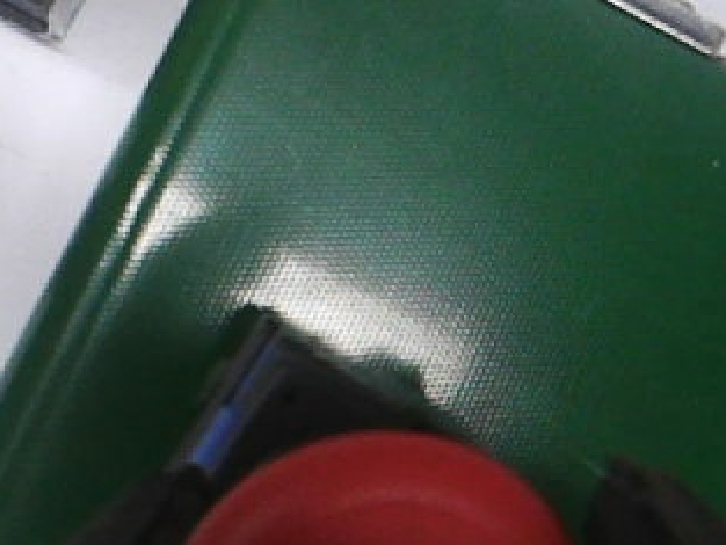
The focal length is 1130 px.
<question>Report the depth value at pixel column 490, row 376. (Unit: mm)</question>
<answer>Roughly 180mm</answer>
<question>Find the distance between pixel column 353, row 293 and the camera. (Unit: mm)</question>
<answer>Roughly 177mm</answer>
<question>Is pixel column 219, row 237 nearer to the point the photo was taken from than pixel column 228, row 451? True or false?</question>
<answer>False</answer>
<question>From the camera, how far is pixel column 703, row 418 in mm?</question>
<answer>Roughly 186mm</answer>
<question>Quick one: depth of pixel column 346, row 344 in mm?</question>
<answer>Roughly 177mm</answer>
